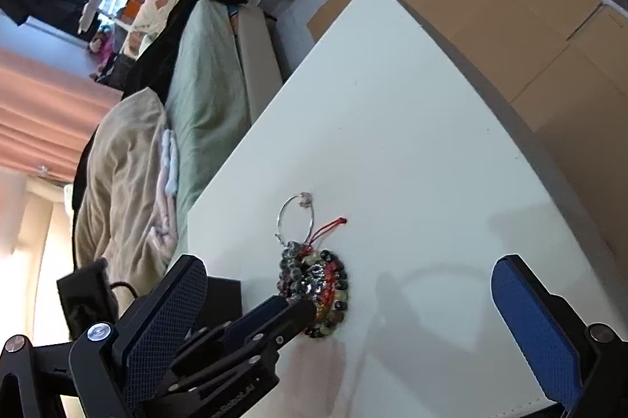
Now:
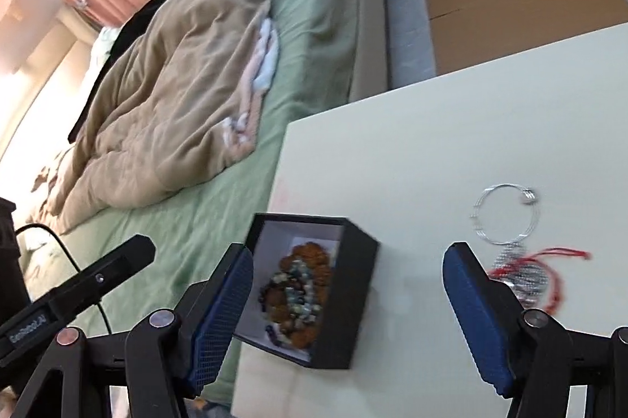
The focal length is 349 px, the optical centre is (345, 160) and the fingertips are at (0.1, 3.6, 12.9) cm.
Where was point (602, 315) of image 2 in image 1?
[370, 271]
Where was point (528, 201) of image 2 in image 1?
[304, 203]
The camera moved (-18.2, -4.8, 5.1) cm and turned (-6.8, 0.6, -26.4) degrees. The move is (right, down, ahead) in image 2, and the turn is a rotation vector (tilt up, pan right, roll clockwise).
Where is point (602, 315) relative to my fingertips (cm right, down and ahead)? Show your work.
In image 1: (370, 271)
Lens distortion: too large to triangulate
Estimated depth ~ 16.8 cm
Right of the camera ~ 17.1 cm
Down from the camera ~ 10.3 cm
Offset = (right, down, depth) - fingertips = (17.1, 10.3, 16.8) - (0.1, 3.6, 12.9) = (17.0, 6.7, 3.9) cm
Is that point where the fingertips would close? no
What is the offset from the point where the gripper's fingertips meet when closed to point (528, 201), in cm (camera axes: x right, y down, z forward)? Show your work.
In image 1: (304, 203)
Lens distortion: too large to triangulate
Estimated depth ~ 24.4 cm
Right of the camera ~ 14.2 cm
Down from the camera ~ 3.2 cm
Offset = (right, down, depth) - fingertips = (14.2, 3.2, 24.4) - (0.1, 3.6, 12.9) = (14.1, -0.4, 11.5) cm
Is that point where the fingertips would close? no
